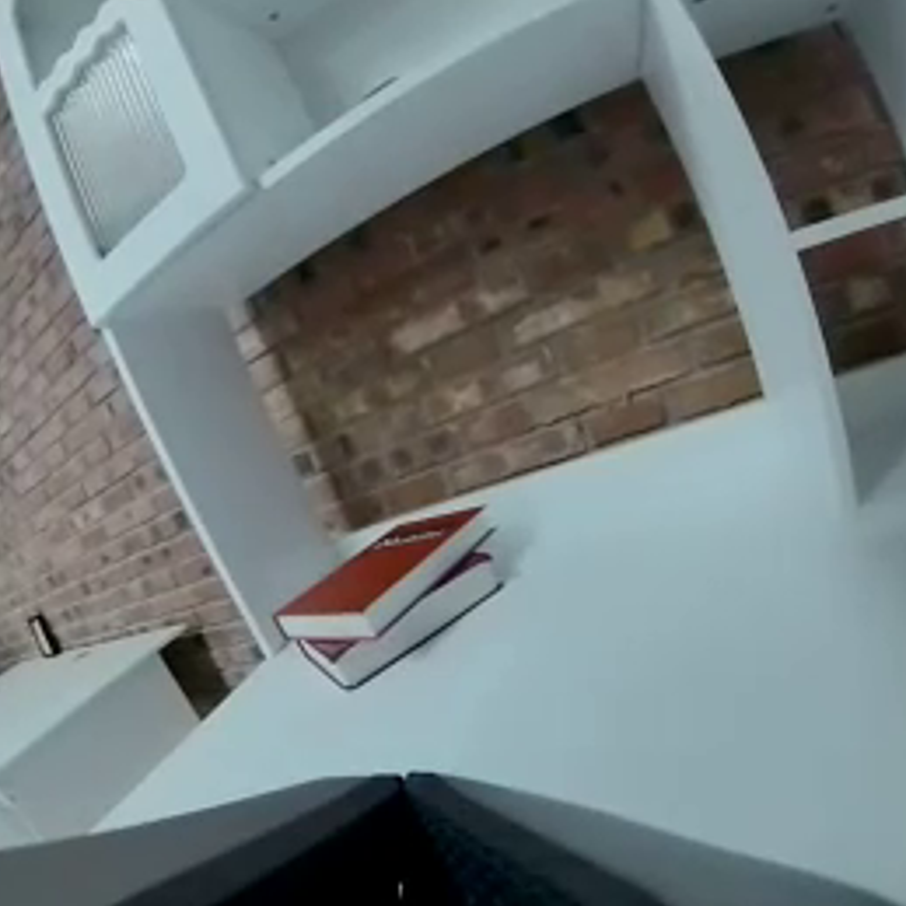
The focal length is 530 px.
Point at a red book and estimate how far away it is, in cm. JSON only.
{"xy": [404, 564], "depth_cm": 57.3}
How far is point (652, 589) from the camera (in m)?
0.45
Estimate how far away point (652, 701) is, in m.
0.33
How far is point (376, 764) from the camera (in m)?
0.40
